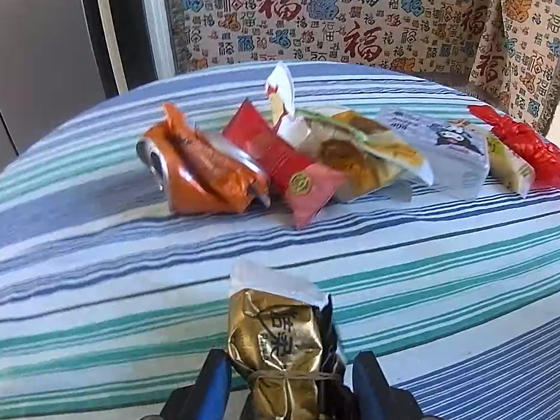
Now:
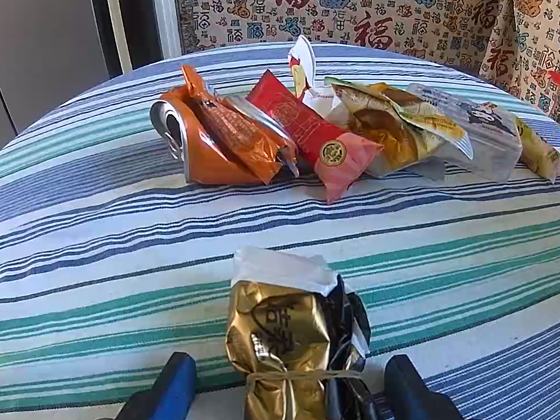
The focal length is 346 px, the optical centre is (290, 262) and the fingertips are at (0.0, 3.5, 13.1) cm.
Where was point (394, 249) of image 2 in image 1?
[358, 270]
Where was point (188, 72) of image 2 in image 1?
[169, 109]
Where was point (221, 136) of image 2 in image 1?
[199, 171]
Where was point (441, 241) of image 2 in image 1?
[403, 262]
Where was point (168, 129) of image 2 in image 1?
[152, 163]
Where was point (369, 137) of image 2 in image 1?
[335, 166]
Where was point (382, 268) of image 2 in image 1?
[347, 289]
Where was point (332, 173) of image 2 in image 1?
[300, 202]
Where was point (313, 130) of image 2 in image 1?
[283, 161]
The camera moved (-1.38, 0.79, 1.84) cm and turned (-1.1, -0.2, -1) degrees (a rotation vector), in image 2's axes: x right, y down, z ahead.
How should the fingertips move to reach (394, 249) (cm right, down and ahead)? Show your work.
In image 1: (358, 270)
Lens distortion: too large to triangulate
Depth by eye ≈ 15.4 cm
Right of the camera ≈ 4.8 cm
Down from the camera ≈ -0.6 cm
Offset = (right, down, depth) - fingertips = (4.8, -0.6, 15.4) - (0.0, 3.5, 13.1) = (4.8, -4.1, 2.3) cm
Between the fingers? no
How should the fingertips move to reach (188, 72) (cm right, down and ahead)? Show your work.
In image 1: (169, 109)
Lens distortion: too large to triangulate
Depth by eye ≈ 15.3 cm
Right of the camera ≈ -5.3 cm
Down from the camera ≈ -9.7 cm
Offset = (right, down, depth) - fingertips = (-5.3, -9.7, 15.3) - (0.0, 3.5, 13.1) = (-5.3, -13.2, 2.2) cm
Between the fingers? no
